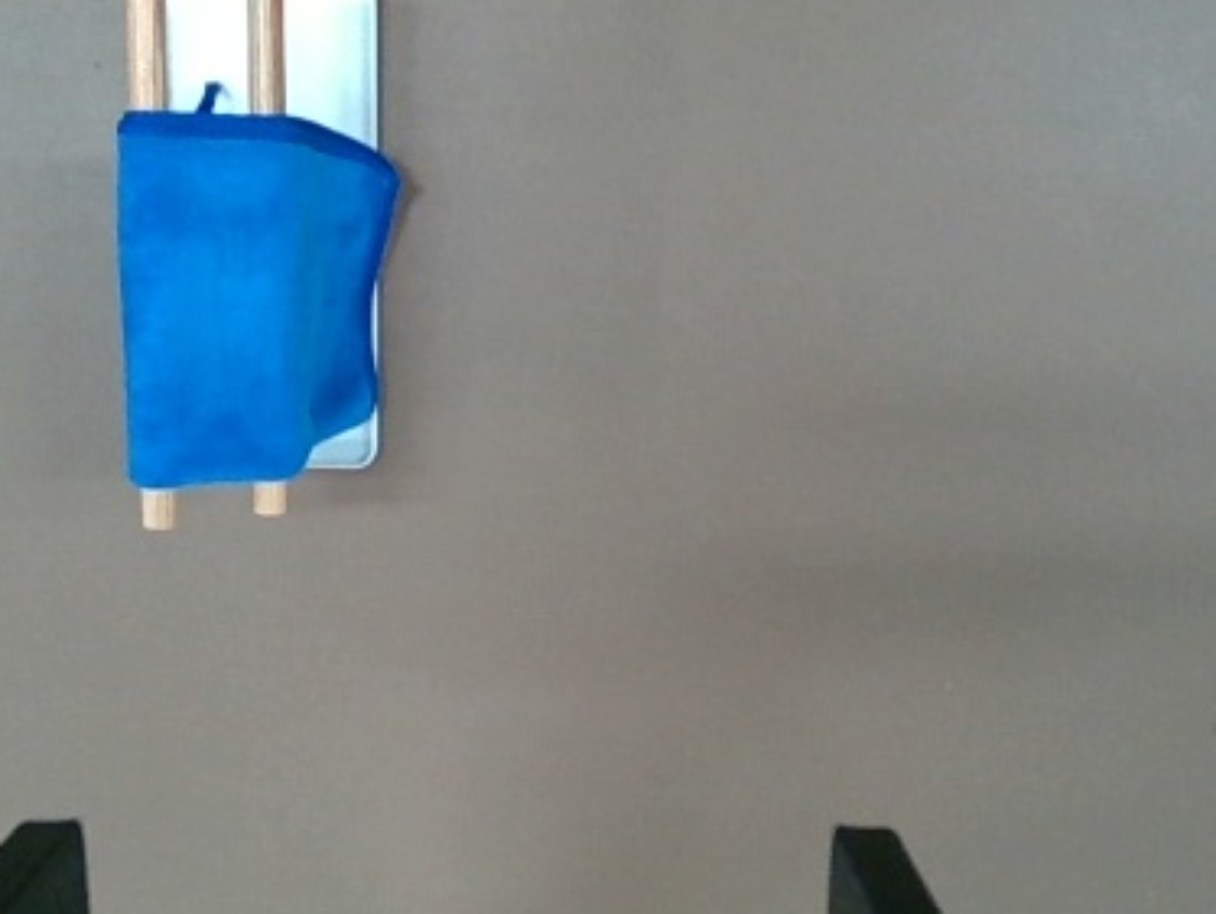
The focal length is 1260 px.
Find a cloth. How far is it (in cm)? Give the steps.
Pixel: (248, 216)
Edges: (258, 118), (258, 479)
Size in pixels = 479 - 118 = 361 px
True size ≈ 15.0 cm
Distance from the camera = focal length · true size / size in pixels = 1260 · 15.0 / 361 = 52.4 cm
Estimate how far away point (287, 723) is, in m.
0.68
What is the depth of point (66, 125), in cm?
62.8
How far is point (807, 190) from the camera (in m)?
0.62
